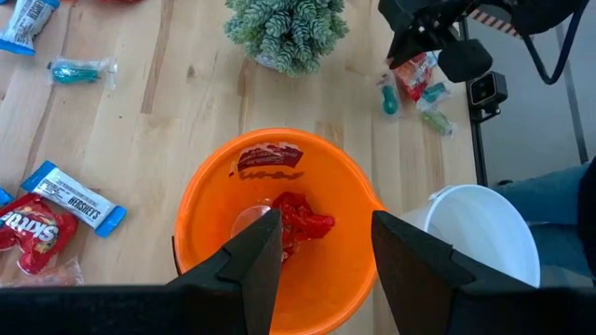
the red candy packet seen at <40, 229> separation from fingertips (mm) = 305
gripper tip distance to the orange pumpkin-face bucket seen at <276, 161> (mm) = 189
the spiky green plant depth from viewpoint (mm) = 324
Image vertical correction to aim the fingers at the spiky green plant = up
the spiky green plant horizontal side vs hand = left
